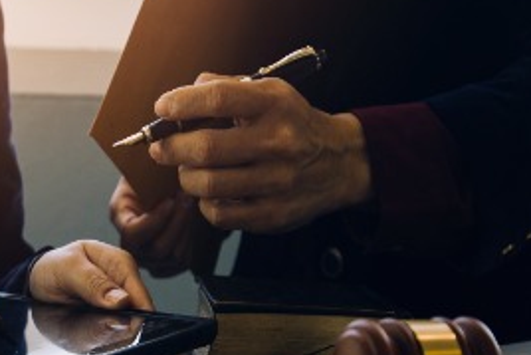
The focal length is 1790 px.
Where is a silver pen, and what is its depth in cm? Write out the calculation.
Position in the image: (274, 70)
Edges: (113, 147), (325, 52)
Apparent size = sqrt((325 - 113)^2 + (147 - 52)^2) = 232 px
True size ≈ 14.8 cm
Depth = focal length * true size / apparent size = 1790 * 14.8 / 232 = 114.2 cm
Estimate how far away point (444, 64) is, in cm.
135.3
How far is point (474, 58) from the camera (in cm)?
134.7
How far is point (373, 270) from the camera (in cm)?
137.1
